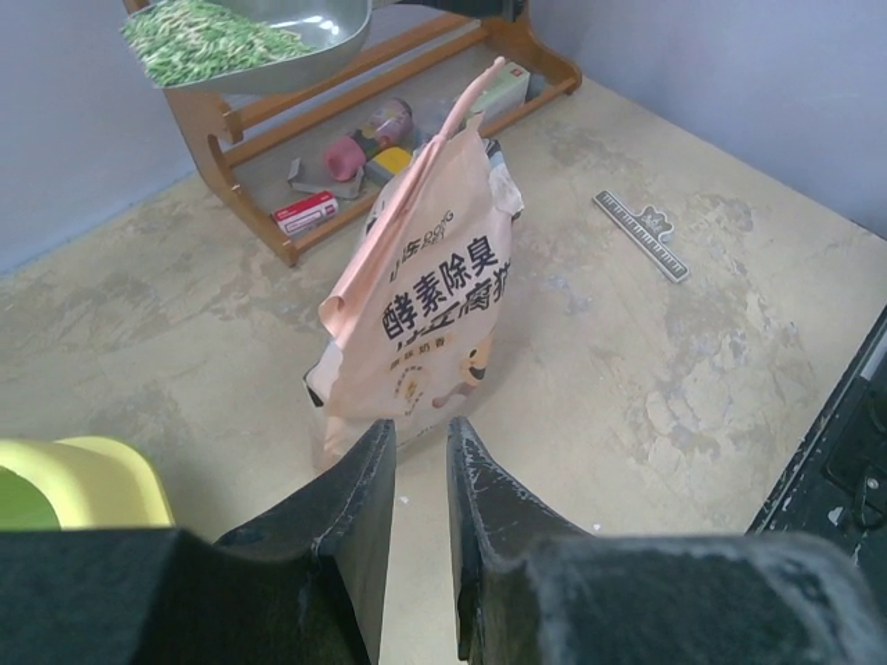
### Would the fingertips move past the bag at [410, 311] with the gripper advancing 200 mm? Answer yes or no.
yes

### Do your fingertips sit right of the silver metal scoop at [334, 27]? Answer yes or no.
yes

### Where the silver metal scoop at [334, 27] currently is, that's where the bag at [410, 311] should go; what's the move in the camera's left/right, up/down and forward/back directions?
48 mm left / 177 mm up / 5 mm forward

